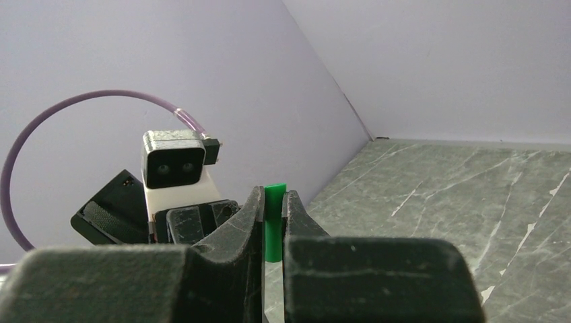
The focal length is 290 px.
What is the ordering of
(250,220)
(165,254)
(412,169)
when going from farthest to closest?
1. (412,169)
2. (250,220)
3. (165,254)

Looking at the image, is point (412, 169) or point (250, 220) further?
point (412, 169)

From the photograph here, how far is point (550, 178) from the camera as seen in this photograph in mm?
456

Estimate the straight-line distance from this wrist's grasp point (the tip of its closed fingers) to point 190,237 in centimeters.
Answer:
9.3

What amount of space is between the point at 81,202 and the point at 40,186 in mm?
78

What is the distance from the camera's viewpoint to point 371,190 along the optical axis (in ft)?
2.330

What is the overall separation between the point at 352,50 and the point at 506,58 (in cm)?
33.5

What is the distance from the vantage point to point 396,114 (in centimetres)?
77.6

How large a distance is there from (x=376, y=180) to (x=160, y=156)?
610mm

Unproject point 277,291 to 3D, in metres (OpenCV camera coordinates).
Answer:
(-0.002, 0.024, 0.054)

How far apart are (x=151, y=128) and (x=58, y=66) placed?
0.686ft

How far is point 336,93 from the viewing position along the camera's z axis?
87.3cm

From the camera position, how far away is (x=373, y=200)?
0.678m

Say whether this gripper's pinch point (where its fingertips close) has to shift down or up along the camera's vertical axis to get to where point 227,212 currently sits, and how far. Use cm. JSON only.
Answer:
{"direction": "down", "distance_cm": 2.2}

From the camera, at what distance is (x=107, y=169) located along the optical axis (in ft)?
2.087

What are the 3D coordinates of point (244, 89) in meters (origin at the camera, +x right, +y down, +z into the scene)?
(-0.120, -0.181, 0.752)

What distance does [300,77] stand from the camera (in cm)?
81.8

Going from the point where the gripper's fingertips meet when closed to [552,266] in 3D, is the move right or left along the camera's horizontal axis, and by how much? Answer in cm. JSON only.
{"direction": "right", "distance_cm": 33.5}

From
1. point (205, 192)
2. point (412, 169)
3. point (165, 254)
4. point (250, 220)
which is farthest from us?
point (412, 169)

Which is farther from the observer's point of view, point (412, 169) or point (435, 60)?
point (412, 169)

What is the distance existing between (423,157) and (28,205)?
85.5cm

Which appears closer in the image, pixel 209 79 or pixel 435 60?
pixel 435 60

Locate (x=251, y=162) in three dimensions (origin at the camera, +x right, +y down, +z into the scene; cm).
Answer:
(-10.4, 0.6, 77.8)

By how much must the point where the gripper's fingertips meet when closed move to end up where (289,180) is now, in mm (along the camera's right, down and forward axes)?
(1, 39, 681)

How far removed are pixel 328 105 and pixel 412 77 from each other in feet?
0.886

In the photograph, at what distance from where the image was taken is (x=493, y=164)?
54.5 cm

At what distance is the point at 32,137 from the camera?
57.7cm
